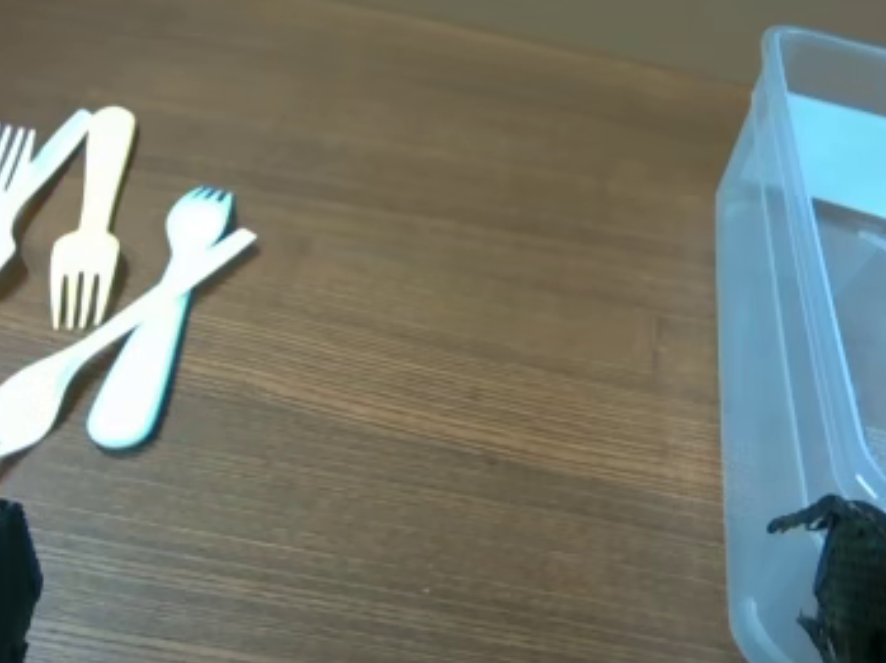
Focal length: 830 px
(1) Measuring the fork at column 3, row 425's sideways offset from the gripper along the camera's right-to-left axis, is it positive or negative?
A) positive
B) negative
Solution: A)
(2) To put the fork at column 3, row 425 at the image centre by turning the camera, should the camera turn right or left?
A) left
B) right
Solution: A)
